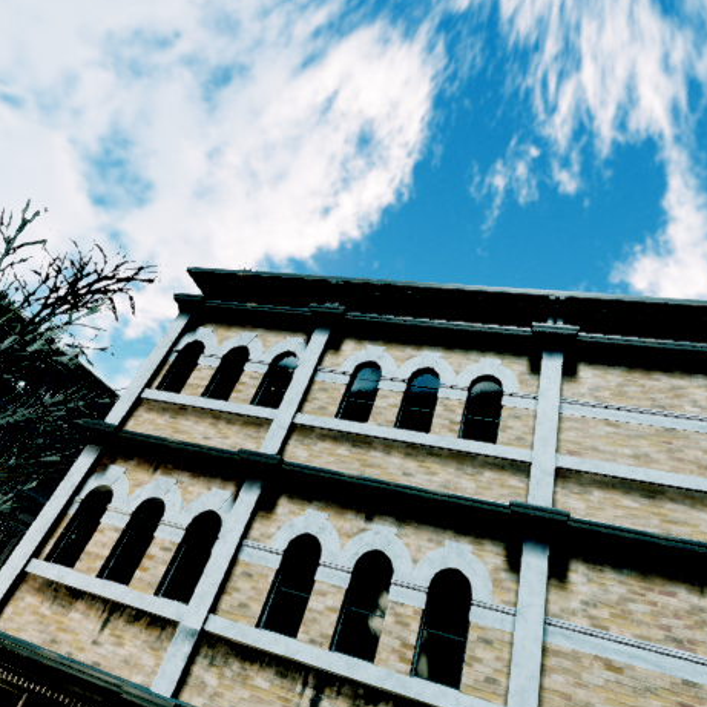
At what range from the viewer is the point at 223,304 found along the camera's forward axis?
32.1 ft

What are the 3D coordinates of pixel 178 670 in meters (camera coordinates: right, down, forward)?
(-1.95, 3.62, 6.24)

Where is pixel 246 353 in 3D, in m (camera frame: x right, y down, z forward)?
(-1.93, -0.01, 9.38)

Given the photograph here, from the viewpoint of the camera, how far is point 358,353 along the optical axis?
27.7ft

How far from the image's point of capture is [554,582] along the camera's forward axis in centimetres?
573

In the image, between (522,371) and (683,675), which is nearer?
(683,675)

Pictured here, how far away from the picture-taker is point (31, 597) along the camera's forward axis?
7.50 meters

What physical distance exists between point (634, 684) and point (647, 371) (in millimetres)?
3854

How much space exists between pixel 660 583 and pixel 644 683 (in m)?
0.99

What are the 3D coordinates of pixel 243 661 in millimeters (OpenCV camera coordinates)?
(-1236, 3574, 6239)

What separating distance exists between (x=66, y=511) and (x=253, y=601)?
3.49 meters

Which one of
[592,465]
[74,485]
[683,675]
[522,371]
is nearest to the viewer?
[683,675]

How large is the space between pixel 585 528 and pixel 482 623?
161 centimetres

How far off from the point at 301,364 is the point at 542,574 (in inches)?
186

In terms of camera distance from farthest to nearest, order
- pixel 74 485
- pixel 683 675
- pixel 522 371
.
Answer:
pixel 74 485
pixel 522 371
pixel 683 675

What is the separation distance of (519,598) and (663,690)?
60.7 inches

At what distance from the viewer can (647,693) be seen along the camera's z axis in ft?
16.2

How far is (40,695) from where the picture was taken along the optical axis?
6833 millimetres

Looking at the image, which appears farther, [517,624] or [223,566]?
[223,566]

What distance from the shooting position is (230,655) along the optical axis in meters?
6.32

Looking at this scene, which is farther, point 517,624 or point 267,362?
point 267,362

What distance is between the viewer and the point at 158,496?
25.7 feet

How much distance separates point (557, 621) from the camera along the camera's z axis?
216 inches
